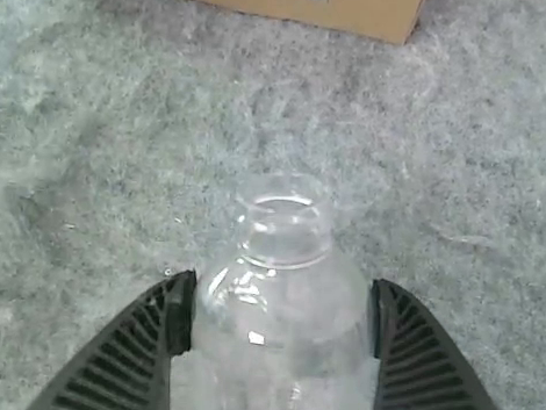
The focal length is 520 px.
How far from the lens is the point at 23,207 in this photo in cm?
22.3

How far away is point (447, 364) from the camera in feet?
0.327

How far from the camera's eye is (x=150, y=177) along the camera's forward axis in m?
0.222

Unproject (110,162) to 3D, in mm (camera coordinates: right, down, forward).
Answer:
(-69, -18, 225)

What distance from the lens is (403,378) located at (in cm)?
9.8

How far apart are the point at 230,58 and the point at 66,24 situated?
7.7 centimetres

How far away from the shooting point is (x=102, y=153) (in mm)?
225

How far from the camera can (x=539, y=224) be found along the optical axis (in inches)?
8.29

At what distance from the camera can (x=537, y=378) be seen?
0.654 ft

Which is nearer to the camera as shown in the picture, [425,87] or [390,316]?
[390,316]

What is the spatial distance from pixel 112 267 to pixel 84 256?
0.042ft

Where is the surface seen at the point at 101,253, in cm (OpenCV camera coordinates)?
(-7.1, 2.0, 21.7)

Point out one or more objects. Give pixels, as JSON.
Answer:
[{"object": "bottle", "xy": [286, 337]}]

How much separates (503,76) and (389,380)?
17.0 cm

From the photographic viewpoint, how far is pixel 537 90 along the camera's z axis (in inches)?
8.69

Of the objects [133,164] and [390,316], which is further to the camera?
[133,164]

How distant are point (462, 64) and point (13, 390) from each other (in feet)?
0.746
